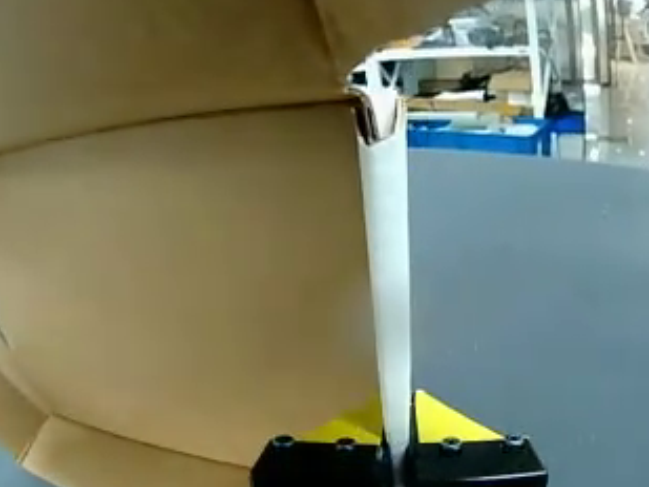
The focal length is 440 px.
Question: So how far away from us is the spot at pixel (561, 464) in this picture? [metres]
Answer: It's about 0.170m away.

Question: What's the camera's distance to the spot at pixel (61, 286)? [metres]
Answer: 0.137m.

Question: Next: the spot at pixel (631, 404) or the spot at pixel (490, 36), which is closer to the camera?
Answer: Should be the spot at pixel (631, 404).

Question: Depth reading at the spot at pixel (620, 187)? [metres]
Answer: The depth is 0.392m.

